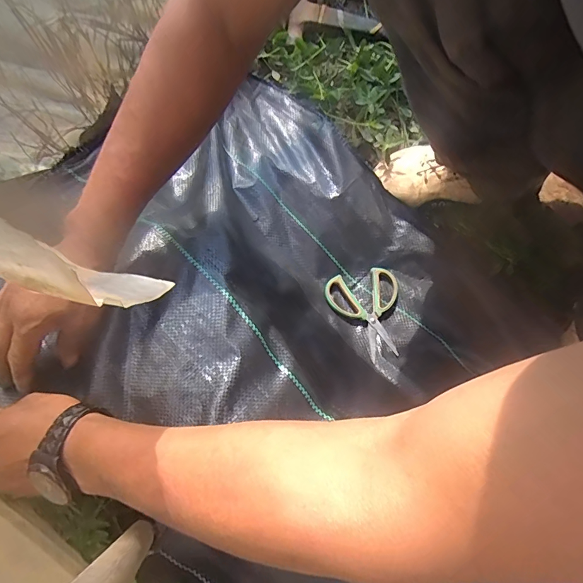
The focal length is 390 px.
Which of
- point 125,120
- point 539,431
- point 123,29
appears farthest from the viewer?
point 123,29

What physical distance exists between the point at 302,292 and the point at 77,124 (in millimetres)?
387

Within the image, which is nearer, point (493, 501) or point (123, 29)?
point (493, 501)

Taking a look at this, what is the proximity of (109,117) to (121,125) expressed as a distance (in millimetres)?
271

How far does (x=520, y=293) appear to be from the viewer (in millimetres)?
513

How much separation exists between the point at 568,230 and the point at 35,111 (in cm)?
71.4

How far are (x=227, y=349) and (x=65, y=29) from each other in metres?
0.442

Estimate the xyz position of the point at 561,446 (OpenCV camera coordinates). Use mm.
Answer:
(86, 50, 125)

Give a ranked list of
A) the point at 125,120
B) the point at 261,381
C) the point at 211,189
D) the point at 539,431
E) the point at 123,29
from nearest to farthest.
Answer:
the point at 539,431 < the point at 125,120 < the point at 261,381 < the point at 211,189 < the point at 123,29

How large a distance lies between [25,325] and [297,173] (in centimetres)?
36.8

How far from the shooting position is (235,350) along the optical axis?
15.31 inches

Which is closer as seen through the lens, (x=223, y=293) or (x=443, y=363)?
(x=223, y=293)

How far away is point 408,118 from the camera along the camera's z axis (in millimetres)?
609

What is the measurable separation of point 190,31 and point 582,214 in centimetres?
57.1

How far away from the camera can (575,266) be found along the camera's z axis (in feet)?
1.739

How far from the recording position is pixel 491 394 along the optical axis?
0.151 metres

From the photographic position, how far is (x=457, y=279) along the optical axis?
0.526 metres

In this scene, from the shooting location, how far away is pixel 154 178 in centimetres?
37.6

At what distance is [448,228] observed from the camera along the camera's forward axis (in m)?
0.550

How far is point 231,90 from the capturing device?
0.374m

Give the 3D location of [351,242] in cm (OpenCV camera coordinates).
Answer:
(8.0, -6.6, 52.4)

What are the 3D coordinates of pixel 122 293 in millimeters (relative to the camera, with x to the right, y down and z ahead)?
(-123, 1, 285)

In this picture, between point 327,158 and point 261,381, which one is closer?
point 261,381
